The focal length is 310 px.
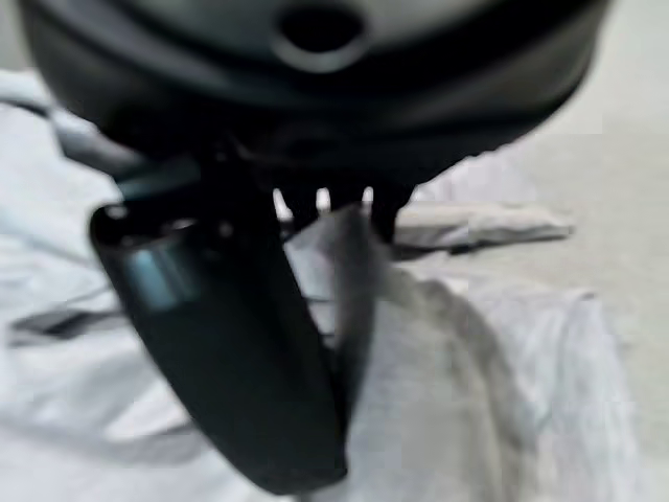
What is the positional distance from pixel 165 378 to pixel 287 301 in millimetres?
29

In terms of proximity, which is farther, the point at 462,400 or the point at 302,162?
the point at 462,400

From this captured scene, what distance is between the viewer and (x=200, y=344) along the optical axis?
63 millimetres

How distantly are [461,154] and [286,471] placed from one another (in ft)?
0.288

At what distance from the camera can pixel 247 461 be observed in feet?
0.261

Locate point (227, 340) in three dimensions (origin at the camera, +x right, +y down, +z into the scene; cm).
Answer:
(-2.1, 1.6, 6.4)

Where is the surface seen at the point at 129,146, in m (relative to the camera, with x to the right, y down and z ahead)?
(-0.036, -0.020, 0.055)

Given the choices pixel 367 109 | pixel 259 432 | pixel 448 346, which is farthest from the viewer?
pixel 448 346

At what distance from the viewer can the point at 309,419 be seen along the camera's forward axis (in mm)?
78

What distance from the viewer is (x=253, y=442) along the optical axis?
7.7cm

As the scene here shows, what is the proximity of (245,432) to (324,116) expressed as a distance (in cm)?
7.1

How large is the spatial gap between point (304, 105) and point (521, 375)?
9.7 cm

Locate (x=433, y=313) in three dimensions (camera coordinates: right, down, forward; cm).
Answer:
(3.7, 1.9, 11.5)

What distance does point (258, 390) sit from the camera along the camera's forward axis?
0.229 ft

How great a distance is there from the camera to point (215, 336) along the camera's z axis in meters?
0.063

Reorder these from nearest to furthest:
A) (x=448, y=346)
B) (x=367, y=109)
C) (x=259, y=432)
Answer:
(x=367, y=109), (x=259, y=432), (x=448, y=346)

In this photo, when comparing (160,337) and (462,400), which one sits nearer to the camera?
(160,337)

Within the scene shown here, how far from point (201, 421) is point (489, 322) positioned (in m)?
0.093

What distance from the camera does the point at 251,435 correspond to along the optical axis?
0.247ft

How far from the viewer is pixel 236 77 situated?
0.045 m

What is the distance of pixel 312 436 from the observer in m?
0.079

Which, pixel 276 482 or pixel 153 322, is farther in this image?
pixel 276 482
